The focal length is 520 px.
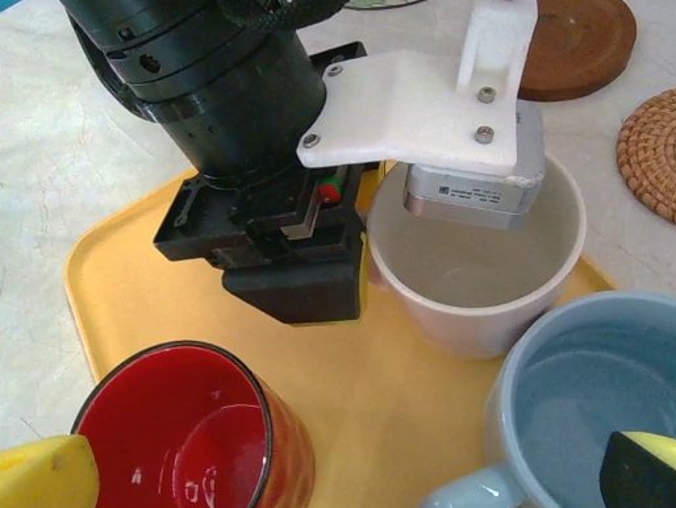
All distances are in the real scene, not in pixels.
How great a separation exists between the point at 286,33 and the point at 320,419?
0.194 meters

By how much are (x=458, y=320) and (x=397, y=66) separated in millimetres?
93

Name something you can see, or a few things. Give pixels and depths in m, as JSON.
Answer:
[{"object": "red cup", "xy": [191, 454], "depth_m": 0.271}]

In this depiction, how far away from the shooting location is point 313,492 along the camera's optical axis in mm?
259

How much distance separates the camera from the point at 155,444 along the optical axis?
0.253 metres

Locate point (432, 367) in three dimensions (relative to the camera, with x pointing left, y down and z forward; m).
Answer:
(-0.051, 0.061, 0.276)

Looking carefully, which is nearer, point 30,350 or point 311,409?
point 311,409

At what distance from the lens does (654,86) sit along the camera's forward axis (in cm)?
33.3

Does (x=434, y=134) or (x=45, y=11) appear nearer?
(x=434, y=134)

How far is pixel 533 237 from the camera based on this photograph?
0.726 feet

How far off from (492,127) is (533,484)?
116 mm

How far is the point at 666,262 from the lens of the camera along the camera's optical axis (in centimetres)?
27.7

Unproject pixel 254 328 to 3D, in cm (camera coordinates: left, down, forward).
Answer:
(5.0, 4.5, 31.0)

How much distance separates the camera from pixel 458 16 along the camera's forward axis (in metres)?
0.403

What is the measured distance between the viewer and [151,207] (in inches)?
14.57

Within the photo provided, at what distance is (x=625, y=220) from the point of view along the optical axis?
0.294 meters

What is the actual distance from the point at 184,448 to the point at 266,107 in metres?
0.193

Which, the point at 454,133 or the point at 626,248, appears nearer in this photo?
the point at 454,133
